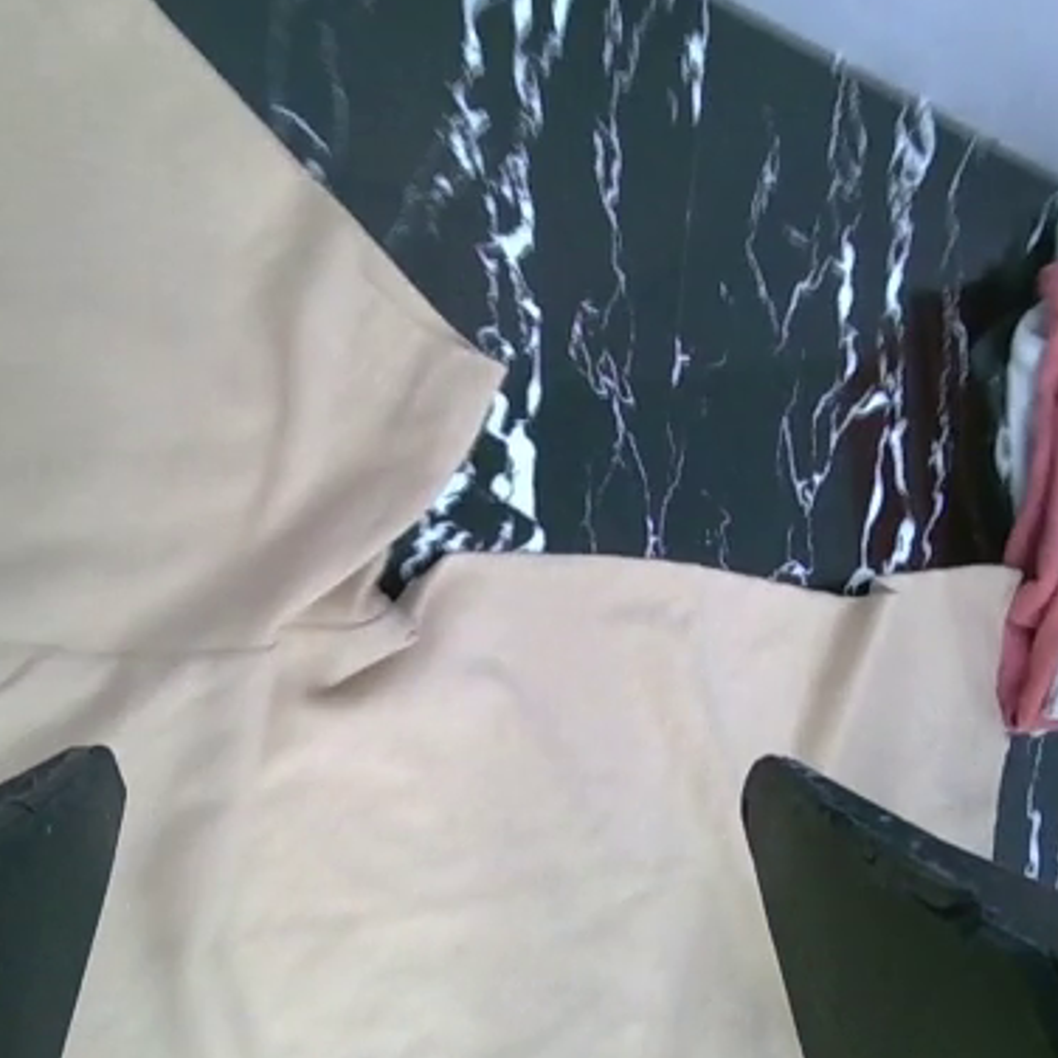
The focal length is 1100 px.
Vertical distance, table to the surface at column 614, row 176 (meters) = 0.000
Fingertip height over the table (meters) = 0.167
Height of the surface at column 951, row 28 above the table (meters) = 0.040
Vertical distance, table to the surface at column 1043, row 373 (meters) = 0.016
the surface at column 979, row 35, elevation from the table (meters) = 0.044
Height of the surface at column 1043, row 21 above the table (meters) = 0.065
